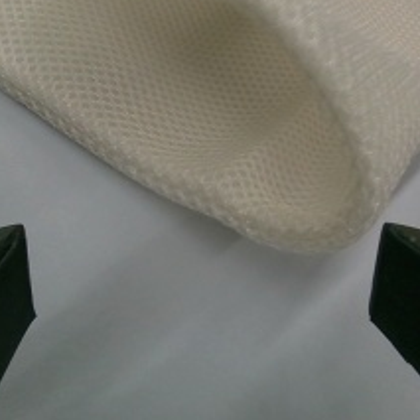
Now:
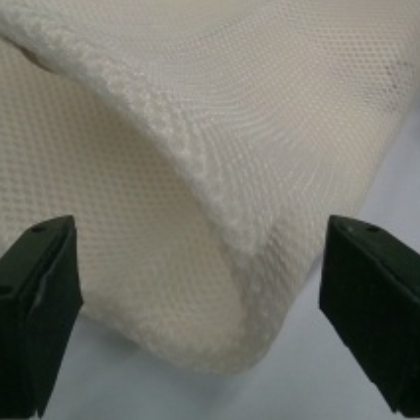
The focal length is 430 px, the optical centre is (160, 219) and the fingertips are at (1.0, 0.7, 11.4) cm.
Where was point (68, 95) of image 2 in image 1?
[170, 3]
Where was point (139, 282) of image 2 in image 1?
[239, 172]
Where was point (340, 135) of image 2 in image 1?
out of view
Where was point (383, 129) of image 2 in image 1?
out of view
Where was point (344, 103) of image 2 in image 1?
out of view
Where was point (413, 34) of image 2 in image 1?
out of view
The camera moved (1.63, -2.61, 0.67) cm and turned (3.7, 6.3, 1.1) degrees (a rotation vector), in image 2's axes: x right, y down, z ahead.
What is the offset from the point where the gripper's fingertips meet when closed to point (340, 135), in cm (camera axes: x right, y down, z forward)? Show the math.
Match in image 1: out of view, so can't triangulate
Estimated depth ≈ 21.5 cm
Right of the camera = (x - centre x) × depth / focal length = (340 - 160) × 21.5 / 430 = 9.0 cm
Down from the camera = (y - centre y) × depth / focal length = (135 - 219) × 21.5 / 430 = -4.2 cm
Offset = (right, down, depth) - fingertips = (9.0, -4.2, 21.5) - (1.0, 0.7, 11.4) = (8.0, -4.9, 10.1) cm
Between the fingers? no
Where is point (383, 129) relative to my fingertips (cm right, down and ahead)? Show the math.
Match in image 1: out of view, so can't triangulate
Estimated depth ≈ 22.9 cm
Right of the camera = (x - centre x) × depth / focal length = (383 - 160) × 22.9 / 430 = 11.9 cm
Down from the camera = (y - centre y) × depth / focal length = (129 - 219) × 22.9 / 430 = -4.8 cm
Offset = (right, down, depth) - fingertips = (11.9, -4.8, 22.9) - (1.0, 0.7, 11.4) = (10.9, -5.5, 11.5) cm
Between the fingers? no
